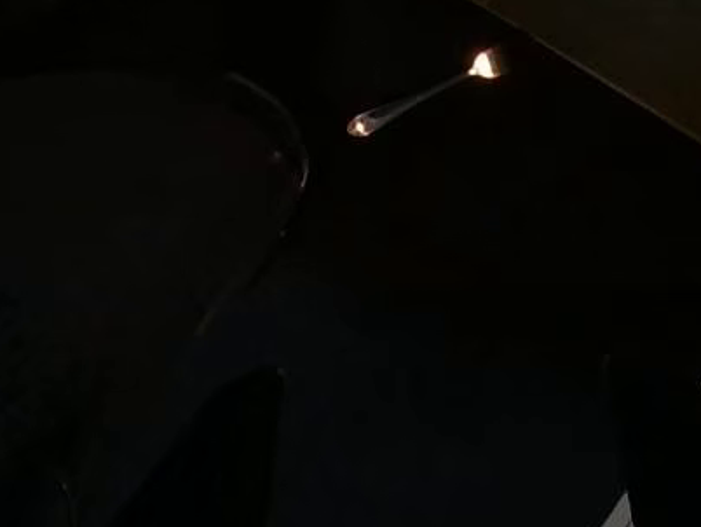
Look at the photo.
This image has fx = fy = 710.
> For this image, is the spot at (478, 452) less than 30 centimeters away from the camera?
no
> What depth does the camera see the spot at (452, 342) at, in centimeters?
61.0 centimeters
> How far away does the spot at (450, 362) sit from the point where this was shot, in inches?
24.1 inches
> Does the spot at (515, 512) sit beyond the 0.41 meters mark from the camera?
yes
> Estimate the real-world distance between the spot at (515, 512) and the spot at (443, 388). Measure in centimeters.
13.9 centimeters
